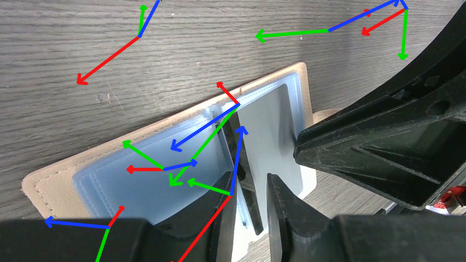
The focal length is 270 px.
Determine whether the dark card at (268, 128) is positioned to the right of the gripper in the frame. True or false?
true

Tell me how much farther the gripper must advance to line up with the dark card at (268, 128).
It's 1.2 in.

